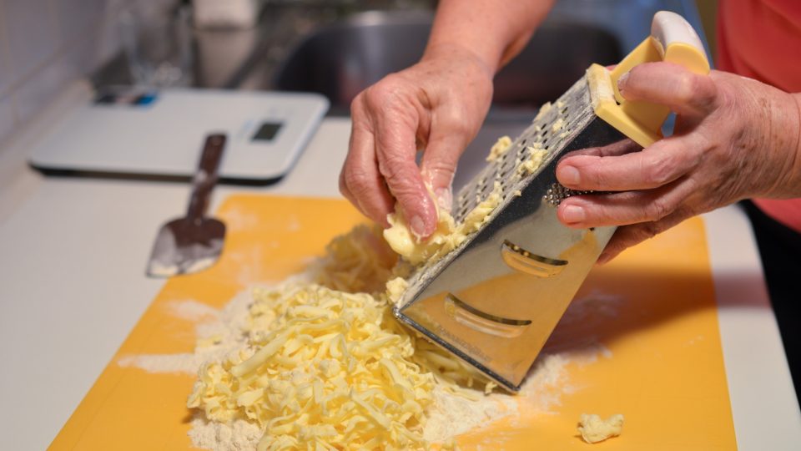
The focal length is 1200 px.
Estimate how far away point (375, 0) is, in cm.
128.6
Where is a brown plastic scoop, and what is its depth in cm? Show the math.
Pixel: (195, 227)
Edge pixels: (175, 274), (224, 135)
Apparent size = √((224 - 175)² + (274 - 135)²) = 147 px
Real size ≈ 10.6 cm
Depth = focal length × real size / apparent size = 1200 × 10.6 / 147 = 86.5 cm
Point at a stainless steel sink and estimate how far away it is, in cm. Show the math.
Pixel: (405, 44)
Edge pixels: (277, 69), (620, 57)
Apparent size = √((620 - 277)² + (69 - 57)²) = 343 px
Real size ≈ 35.2 cm
Depth = focal length × real size / apparent size = 1200 × 35.2 / 343 = 123.1 cm
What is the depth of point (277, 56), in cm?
118.5
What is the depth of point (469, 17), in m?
0.843
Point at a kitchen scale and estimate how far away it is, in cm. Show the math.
Pixel: (182, 133)
Edge pixels: (34, 148), (317, 125)
Apparent size = √((317 - 34)² + (148 - 125)²) = 284 px
Real size ≈ 23.3 cm
Depth = focal length × real size / apparent size = 1200 × 23.3 / 284 = 98.5 cm
